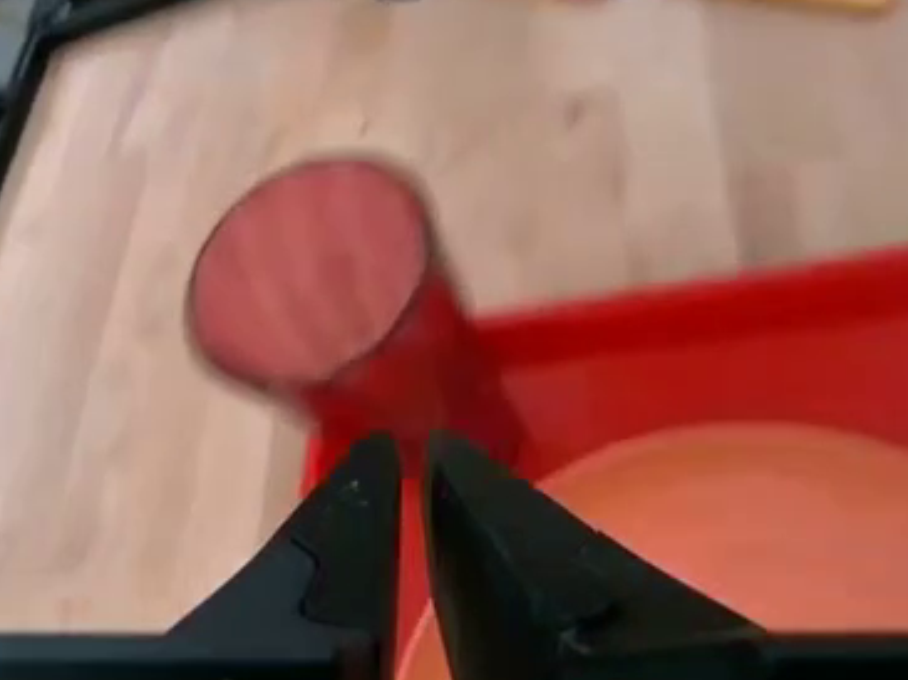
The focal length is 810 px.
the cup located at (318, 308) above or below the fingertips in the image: Above.
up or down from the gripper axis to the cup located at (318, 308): Down.
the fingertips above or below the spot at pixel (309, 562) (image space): Above.
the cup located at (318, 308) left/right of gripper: Left.
